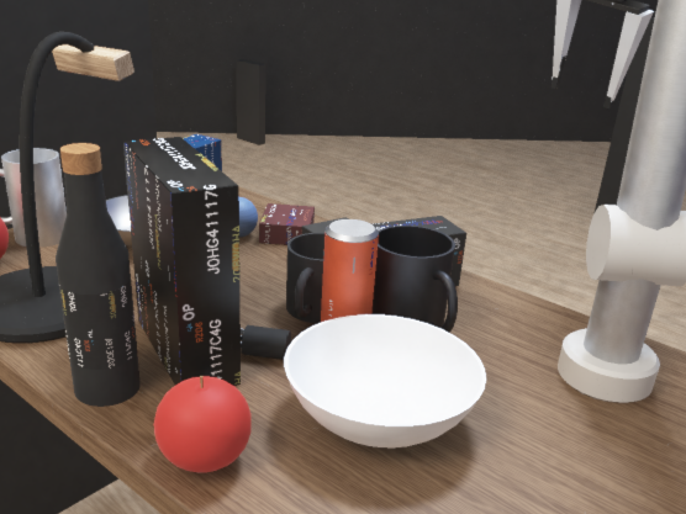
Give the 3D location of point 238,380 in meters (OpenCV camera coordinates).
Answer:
(-0.100, 0.119, 0.675)

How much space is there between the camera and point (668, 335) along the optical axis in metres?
2.259

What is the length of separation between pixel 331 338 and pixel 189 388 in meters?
0.178

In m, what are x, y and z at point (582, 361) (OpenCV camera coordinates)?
(0.232, 0.102, 0.691)

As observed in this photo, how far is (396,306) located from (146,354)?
0.262 metres

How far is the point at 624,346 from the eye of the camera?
68.1cm

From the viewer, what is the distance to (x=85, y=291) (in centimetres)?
58.6

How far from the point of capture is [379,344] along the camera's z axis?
70.2 cm

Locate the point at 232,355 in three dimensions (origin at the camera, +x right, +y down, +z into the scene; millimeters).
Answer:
(-104, 93, 660)

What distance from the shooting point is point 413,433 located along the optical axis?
55.3cm

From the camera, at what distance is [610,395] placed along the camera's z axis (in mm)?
682

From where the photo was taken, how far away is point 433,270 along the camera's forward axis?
724mm

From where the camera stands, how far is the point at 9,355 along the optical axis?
0.701m

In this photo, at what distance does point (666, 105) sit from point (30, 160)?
60.1cm

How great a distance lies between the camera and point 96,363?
61.5cm

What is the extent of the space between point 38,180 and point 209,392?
19.65 inches
